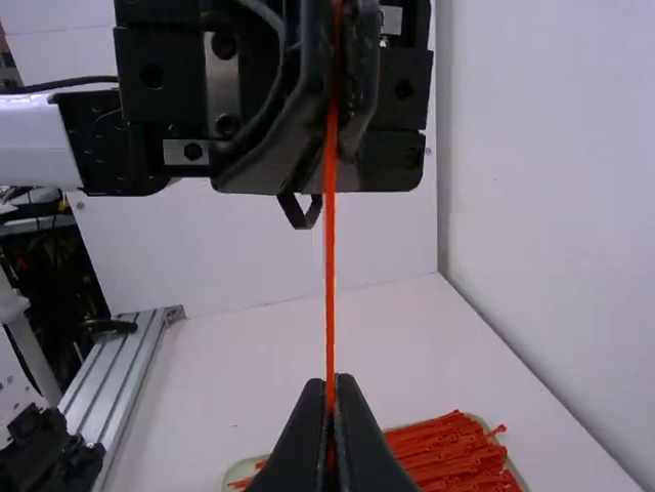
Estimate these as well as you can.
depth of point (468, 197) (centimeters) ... 84
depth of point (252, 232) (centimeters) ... 88
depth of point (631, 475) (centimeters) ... 51
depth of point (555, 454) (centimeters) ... 53
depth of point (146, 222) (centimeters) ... 83
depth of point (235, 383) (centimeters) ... 72
